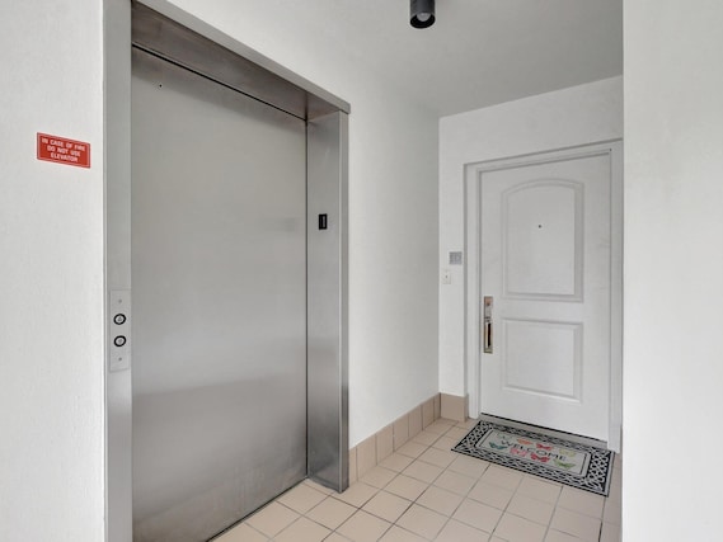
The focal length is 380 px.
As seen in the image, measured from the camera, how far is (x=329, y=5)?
1.70m

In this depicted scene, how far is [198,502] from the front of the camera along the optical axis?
164cm

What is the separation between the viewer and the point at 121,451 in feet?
3.95

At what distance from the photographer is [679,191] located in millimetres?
1118

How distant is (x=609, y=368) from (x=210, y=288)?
247 cm

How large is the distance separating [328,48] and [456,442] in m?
2.51

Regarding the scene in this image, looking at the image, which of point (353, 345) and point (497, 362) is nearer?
point (353, 345)

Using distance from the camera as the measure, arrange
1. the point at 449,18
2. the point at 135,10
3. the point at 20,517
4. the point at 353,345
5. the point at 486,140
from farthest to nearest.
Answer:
the point at 486,140 > the point at 353,345 > the point at 449,18 > the point at 135,10 > the point at 20,517

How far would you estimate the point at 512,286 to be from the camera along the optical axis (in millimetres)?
2807

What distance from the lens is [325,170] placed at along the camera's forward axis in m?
2.05

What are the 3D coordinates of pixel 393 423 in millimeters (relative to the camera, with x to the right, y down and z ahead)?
(208, 984, 2457)

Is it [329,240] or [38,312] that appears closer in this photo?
[38,312]

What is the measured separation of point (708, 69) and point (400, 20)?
4.11 feet

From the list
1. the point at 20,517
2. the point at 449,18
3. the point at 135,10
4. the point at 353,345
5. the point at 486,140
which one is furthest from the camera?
the point at 486,140

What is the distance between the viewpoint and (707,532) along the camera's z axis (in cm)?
108

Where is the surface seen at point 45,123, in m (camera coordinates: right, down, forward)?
(-0.87, -0.40, 1.08)

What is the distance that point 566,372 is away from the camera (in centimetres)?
262

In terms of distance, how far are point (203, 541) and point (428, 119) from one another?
288 cm

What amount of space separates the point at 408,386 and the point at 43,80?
236cm

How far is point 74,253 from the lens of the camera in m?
1.14

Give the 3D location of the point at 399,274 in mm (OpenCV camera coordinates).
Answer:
(258, 25, 2537)

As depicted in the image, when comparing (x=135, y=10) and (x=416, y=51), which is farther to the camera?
(x=416, y=51)

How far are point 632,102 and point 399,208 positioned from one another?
4.89ft
